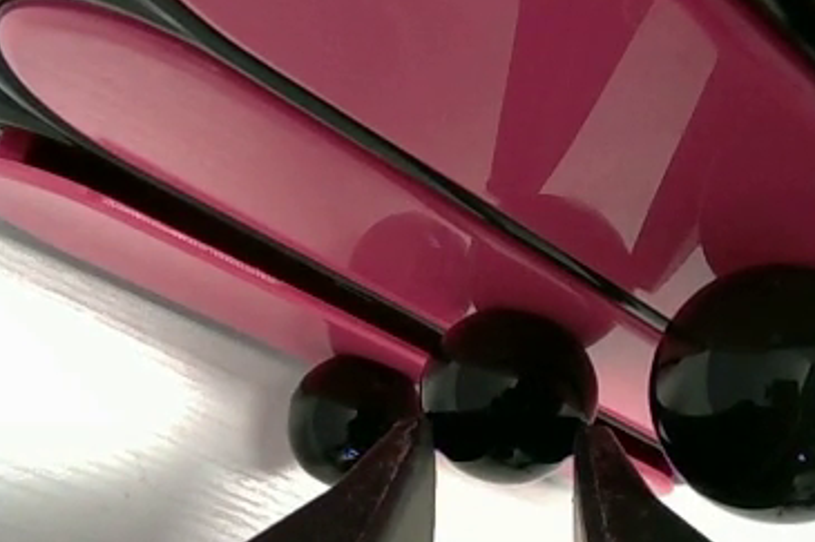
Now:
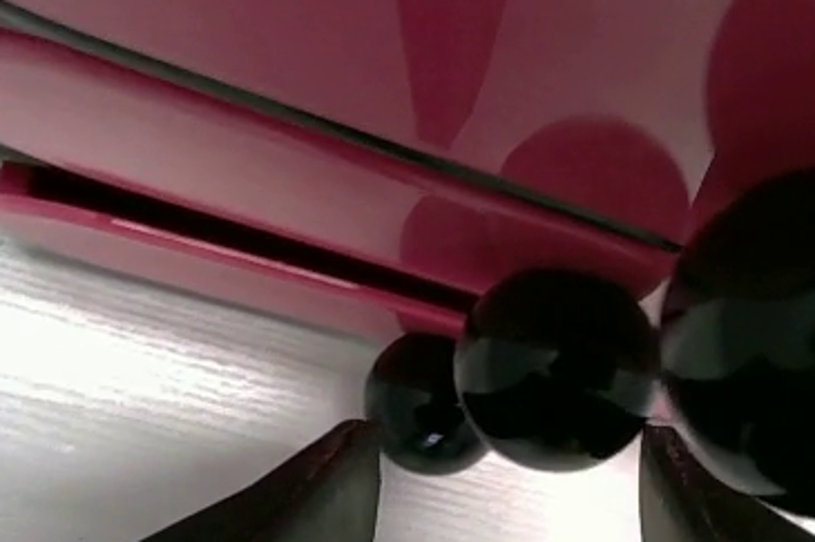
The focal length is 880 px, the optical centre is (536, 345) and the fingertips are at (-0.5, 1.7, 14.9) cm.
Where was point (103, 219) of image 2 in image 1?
[95, 197]
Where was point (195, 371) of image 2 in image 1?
[117, 365]
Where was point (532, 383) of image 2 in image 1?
[493, 406]
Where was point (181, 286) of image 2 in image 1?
[120, 275]
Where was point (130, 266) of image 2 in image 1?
[76, 246]
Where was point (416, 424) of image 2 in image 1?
[346, 438]
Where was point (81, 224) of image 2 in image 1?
[71, 198]
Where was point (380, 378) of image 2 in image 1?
[308, 392]
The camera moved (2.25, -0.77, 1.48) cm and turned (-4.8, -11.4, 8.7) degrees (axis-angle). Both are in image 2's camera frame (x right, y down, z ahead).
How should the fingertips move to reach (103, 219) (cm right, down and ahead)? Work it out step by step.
Match in image 1: (95, 197)
Lens distortion: small
Corrected for the turn = (95, 197) rotated by (4.8, 11.4, -8.7) degrees = (271, 186)
Parallax in x = 271 - 103 = 168 px
Pixels from centre = 271 - 536 = -265 px
Depth = (focal length * move right - pixels from centre * move ahead) / parallax = (880 * 2.25 - (-265) * 1.48) / 168 = (1980 - (-392.2)) / 168 = 2372.2 / 168 = 14.1 cm
Right of the camera = (x - centre x) * depth / focal length = (103 - 536) * 14.1 / 880 = -6.9 cm
Down from the camera = (y - centre y) * depth / focal length = (219 - 345) * 14.1 / 880 = -2.0 cm
From the fingertips = (right, down, depth) - fingertips = (-6.9, -2.0, 14.1) - (-0.5, 1.7, 14.9) = (-6.4, -3.7, -0.8) cm
Is that point where the fingertips would close? no
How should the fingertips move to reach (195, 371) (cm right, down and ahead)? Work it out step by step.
Match in image 1: (117, 365)
Lens distortion: small
Corrected for the turn = (117, 365) rotated by (4.8, 11.4, -8.7) degrees = (317, 339)
Parallax in x = 317 - 195 = 122 px
Pixels from centre = 317 - 536 = -219 px
Depth = (focal length * move right - pixels from centre * move ahead) / parallax = (880 * 2.25 - (-219) * 1.48) / 122 = (1980 - (-324.12)) / 122 = 2304.12 / 122 = 18.9 cm
Right of the camera = (x - centre x) * depth / focal length = (195 - 536) * 18.9 / 880 = -7.3 cm
Down from the camera = (y - centre y) * depth / focal length = (371 - 345) * 18.9 / 880 = 0.6 cm
From the fingertips = (right, down, depth) - fingertips = (-7.3, 0.6, 18.9) - (-0.5, 1.7, 14.9) = (-6.8, -1.1, 4.0) cm
Is that point where the fingertips would close? no
